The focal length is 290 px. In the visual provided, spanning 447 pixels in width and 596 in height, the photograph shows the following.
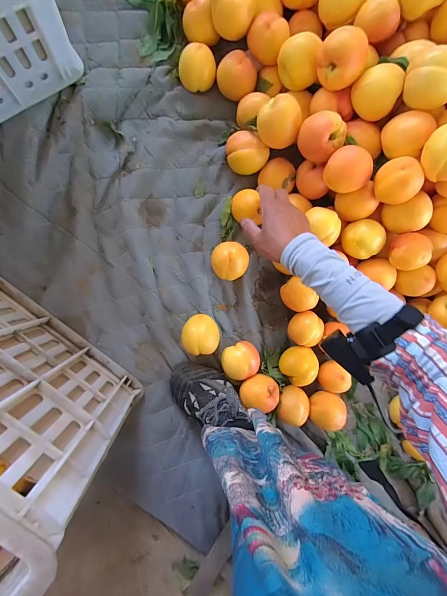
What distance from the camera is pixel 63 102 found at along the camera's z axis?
47.7cm

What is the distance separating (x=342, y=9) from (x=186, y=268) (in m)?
0.45

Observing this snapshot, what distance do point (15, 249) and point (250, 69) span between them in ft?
1.54

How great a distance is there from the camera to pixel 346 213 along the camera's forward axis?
45.5 centimetres

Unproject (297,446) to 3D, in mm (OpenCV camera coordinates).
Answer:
(135, 272, 532)

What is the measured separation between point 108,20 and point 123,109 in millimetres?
143

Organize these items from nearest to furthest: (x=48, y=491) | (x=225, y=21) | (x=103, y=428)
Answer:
(x=48, y=491), (x=103, y=428), (x=225, y=21)

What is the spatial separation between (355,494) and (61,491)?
23.8 cm

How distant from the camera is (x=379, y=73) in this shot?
38.3cm

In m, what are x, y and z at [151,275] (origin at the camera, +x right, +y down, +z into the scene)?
(-0.121, -0.038, 0.492)

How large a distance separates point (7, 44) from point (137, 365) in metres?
0.48

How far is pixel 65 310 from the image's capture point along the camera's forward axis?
18.55 inches

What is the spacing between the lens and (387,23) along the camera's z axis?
0.40 m

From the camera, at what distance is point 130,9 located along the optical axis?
1.561 ft

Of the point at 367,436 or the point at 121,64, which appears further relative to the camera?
the point at 367,436

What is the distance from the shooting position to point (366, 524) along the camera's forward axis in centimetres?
16.8

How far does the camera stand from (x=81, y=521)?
51.6cm

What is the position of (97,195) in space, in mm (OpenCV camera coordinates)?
(-213, -173, 491)

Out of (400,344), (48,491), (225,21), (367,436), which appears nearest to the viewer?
(48,491)

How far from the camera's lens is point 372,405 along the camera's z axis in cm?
54.1

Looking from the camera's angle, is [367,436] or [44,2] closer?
[44,2]

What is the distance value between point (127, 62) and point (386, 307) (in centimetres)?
54.5

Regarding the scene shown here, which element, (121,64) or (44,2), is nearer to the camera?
(44,2)
